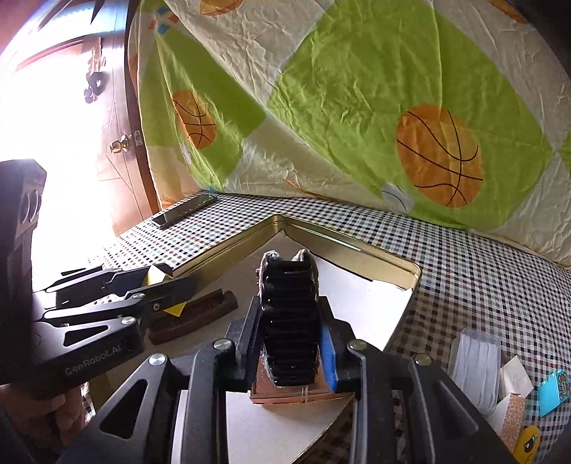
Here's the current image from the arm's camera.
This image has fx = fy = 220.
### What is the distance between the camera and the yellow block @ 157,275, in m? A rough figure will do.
0.14 m

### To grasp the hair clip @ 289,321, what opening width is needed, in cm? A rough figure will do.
3 cm

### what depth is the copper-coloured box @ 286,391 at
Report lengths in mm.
128 mm

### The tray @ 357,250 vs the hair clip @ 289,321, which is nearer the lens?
the hair clip

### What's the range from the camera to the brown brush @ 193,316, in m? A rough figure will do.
0.19 m

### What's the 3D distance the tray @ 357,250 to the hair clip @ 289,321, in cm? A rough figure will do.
16 cm

